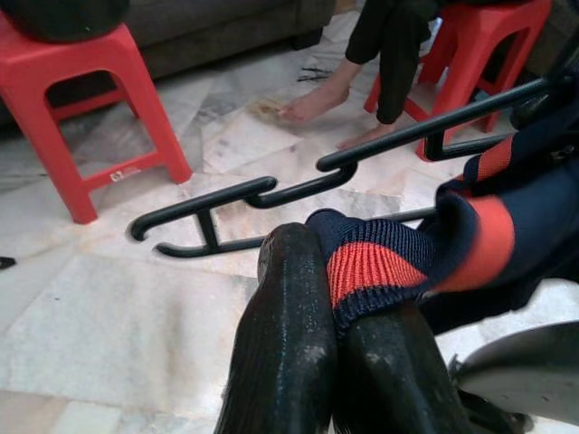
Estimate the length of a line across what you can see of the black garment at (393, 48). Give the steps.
Actual span ≈ 18.1 cm
Opposite edges: (354, 29), (418, 61)
Span in the image = √((418 - 354)² + (61 - 29)²) = 72 px
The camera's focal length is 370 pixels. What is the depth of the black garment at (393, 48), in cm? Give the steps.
Depth = focal length · actual span / span in the image = 370 · 18.1 / 72 = 93.0 cm
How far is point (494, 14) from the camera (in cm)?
85.7
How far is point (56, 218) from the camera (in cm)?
95.5
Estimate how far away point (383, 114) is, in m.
1.05
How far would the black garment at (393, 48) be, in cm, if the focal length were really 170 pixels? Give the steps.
Depth = focal length · actual span / span in the image = 170 · 18.1 / 72 = 42.7 cm
